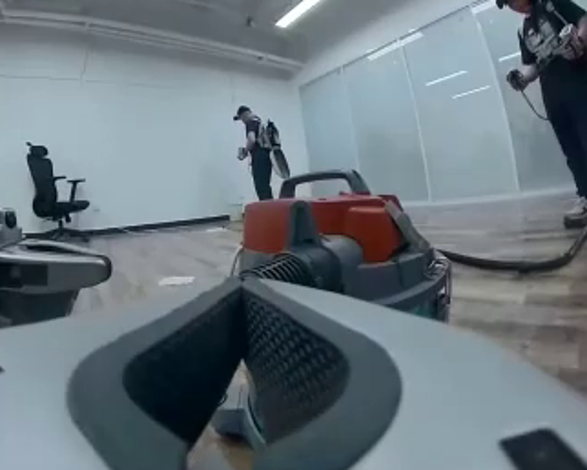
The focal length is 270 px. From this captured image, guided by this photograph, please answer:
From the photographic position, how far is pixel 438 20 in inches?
113.86

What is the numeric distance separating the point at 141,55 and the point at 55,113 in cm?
163.3

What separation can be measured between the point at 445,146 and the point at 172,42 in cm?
425.8

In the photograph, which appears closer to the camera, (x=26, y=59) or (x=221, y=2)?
(x=26, y=59)

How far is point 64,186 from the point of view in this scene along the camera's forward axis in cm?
284.2

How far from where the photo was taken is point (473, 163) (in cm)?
324.9

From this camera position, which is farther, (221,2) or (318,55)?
(318,55)

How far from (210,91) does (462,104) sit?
151.19 inches

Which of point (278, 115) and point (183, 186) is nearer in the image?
point (183, 186)

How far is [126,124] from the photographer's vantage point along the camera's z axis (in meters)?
3.279

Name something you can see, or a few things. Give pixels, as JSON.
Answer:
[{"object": "vacuum cleaner", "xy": [339, 235]}]

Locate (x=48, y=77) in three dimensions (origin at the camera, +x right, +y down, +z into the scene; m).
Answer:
(-3.362, -1.971, 2.427)

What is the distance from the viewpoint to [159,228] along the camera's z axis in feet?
12.431

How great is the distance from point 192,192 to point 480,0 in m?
4.906

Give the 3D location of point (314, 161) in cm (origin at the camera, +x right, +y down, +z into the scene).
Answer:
(43.0, -140.0, 523.9)

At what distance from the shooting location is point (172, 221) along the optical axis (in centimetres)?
390.9

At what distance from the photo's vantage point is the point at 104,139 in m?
3.112

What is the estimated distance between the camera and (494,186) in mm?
3133
